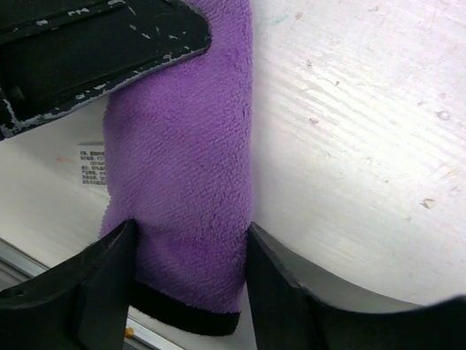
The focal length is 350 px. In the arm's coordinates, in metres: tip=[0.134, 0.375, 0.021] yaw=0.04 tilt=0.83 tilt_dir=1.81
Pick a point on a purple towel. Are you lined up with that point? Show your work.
Purple towel: pixel (178, 126)
Where the gripper would land if it went straight down: (189, 230)
Error right in the picture ≈ 0.000 m
Error up in the picture ≈ 0.042 m
Picture right, in the arm's axes = (cos(yaw), sin(yaw)) = (cos(0.04), sin(0.04)) = (0.999, 0.040)
Picture up, in the arm's axes = (-sin(yaw), cos(yaw)) = (-0.040, 0.999)
Move = error right * picture right + error up * picture up = 0.000 * (0.999, 0.040) + 0.042 * (-0.040, 0.999) = (-0.002, 0.042) m
New position = tip + move = (0.134, 0.375) + (-0.002, 0.042) = (0.132, 0.417) m
Distance to move = sqrt((-0.002)^2 + 0.042^2) = 0.042 m
Lined up (within 0.02 m)? 0.042 >= 0.02, so no
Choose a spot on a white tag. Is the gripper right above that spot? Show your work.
White tag: pixel (92, 153)
Where the gripper would land if it went straight down: (189, 230)
Error right in the picture ≈ -0.051 m
Error up in the picture ≈ 0.034 m
Picture right, in the arm's axes = (cos(yaw), sin(yaw)) = (cos(0.04), sin(0.04)) = (0.999, 0.040)
Picture up, in the arm's axes = (-sin(yaw), cos(yaw)) = (-0.040, 0.999)
Move = error right * picture right + error up * picture up = -0.051 * (0.999, 0.040) + 0.034 * (-0.040, 0.999) = (-0.052, 0.032) m
New position = tip + move = (0.134, 0.375) + (-0.052, 0.032) = (0.082, 0.407) m
Distance to move = sqrt((-0.052)^2 + 0.032^2) = 0.061 m
Lined up (within 0.02 m)? 0.061 >= 0.02, so no
